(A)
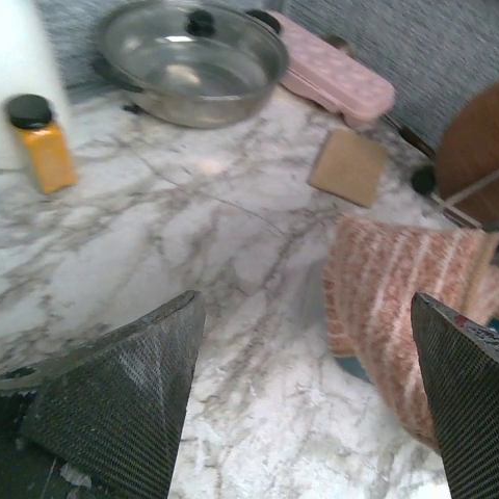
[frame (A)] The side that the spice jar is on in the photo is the left.
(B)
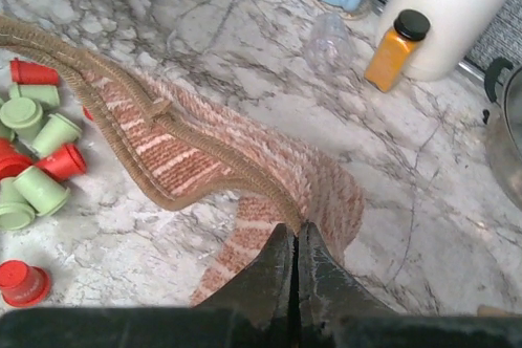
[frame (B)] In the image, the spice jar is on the right.
